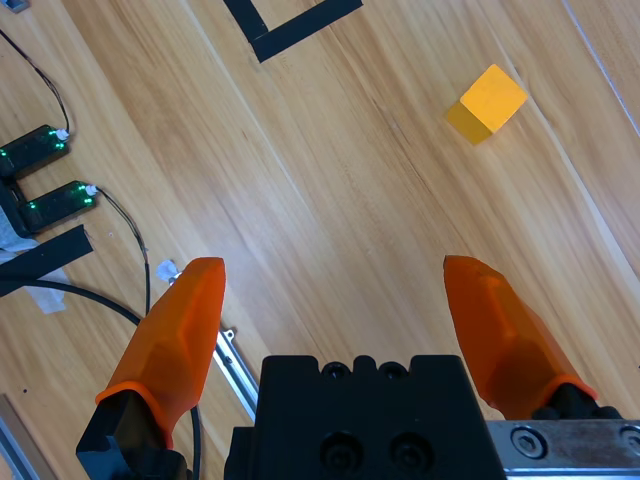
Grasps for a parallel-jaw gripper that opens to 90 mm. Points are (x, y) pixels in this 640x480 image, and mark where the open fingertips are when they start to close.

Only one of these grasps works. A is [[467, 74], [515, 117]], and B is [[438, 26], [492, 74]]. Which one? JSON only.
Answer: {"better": "A", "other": "slips"}

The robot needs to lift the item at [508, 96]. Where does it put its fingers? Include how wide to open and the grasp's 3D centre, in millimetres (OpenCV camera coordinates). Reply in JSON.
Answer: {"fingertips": [[452, 86], [503, 136]], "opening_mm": 60, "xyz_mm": [133, -115, 327]}

